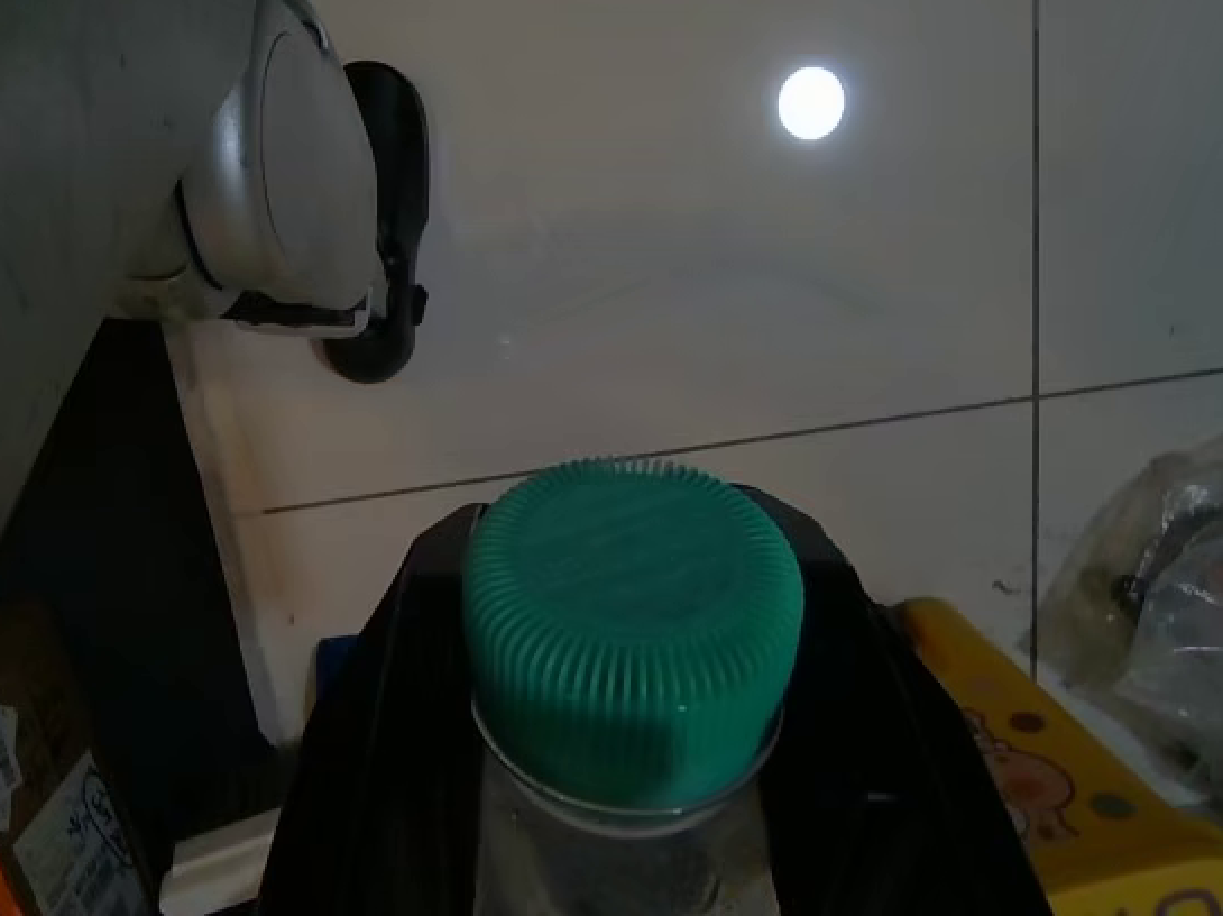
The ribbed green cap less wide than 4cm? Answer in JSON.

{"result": true}

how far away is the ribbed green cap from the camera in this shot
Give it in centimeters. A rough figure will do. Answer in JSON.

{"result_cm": 7}

